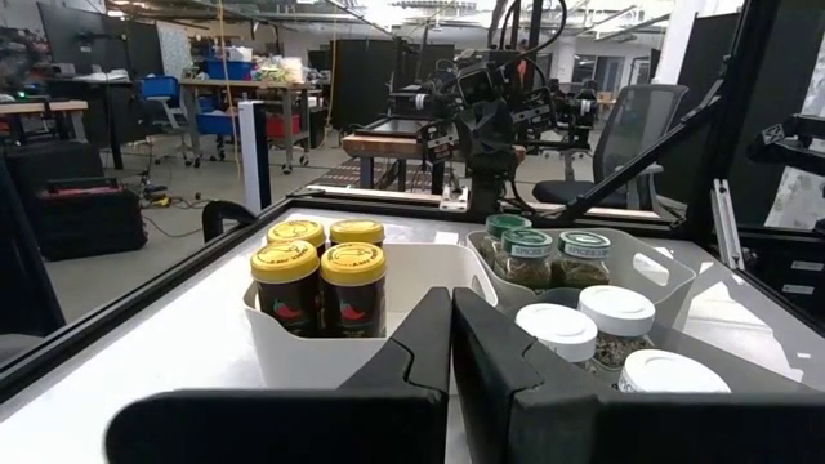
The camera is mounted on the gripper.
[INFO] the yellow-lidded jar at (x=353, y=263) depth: 301 millimeters
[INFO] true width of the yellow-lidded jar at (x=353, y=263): 44 millimeters
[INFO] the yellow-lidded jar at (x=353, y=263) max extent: 71 millimeters
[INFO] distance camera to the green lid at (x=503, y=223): 426 millimeters
